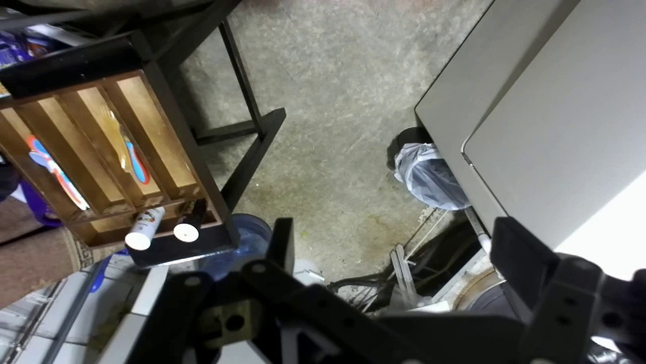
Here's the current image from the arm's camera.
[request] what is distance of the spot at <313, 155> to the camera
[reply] About 147.7 centimetres from the camera.
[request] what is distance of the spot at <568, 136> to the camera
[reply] About 71.9 centimetres from the camera.
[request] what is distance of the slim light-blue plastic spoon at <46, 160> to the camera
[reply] About 65.2 centimetres from the camera.
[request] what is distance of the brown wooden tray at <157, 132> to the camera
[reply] About 64.4 centimetres from the camera.
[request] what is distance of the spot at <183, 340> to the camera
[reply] About 8.5 centimetres from the camera.
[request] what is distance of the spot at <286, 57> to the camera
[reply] About 127.0 centimetres from the camera.
